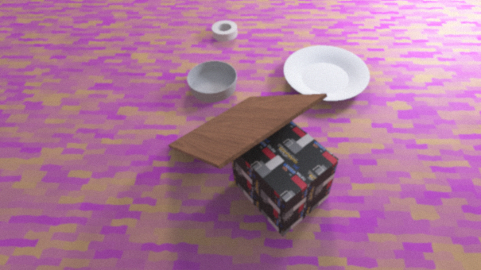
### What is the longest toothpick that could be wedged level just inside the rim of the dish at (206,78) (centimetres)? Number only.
9.1

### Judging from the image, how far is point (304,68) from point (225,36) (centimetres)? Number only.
19.5

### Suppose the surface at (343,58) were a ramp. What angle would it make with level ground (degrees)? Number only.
28

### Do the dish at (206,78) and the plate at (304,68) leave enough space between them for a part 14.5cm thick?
No

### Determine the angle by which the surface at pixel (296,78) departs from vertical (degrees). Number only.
63

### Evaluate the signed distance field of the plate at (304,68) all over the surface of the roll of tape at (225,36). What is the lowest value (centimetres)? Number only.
15.2

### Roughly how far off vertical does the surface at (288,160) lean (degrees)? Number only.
90

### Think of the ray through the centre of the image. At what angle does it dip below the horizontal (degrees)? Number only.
51

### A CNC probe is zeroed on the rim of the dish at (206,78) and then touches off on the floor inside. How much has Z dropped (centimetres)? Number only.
2.4

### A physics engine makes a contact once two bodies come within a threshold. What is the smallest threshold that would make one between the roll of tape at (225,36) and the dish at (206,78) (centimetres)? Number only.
10.3

